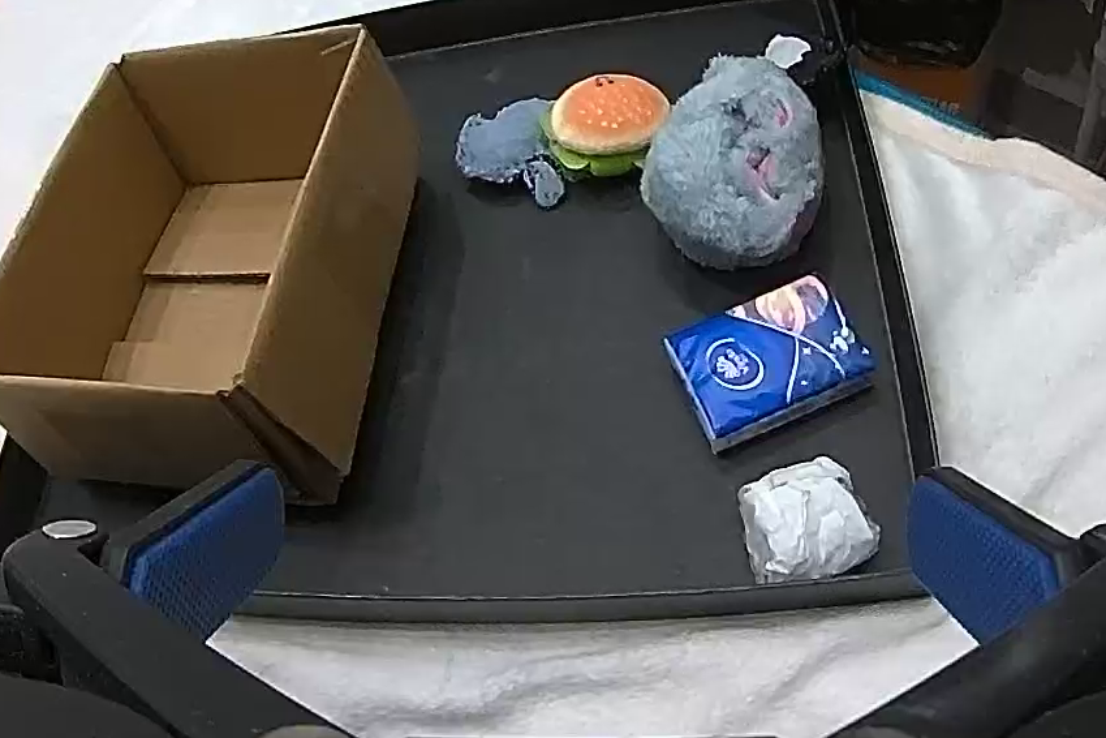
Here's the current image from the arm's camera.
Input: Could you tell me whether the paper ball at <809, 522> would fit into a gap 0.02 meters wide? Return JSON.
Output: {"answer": false}
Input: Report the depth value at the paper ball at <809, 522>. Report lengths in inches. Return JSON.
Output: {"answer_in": 12.6}
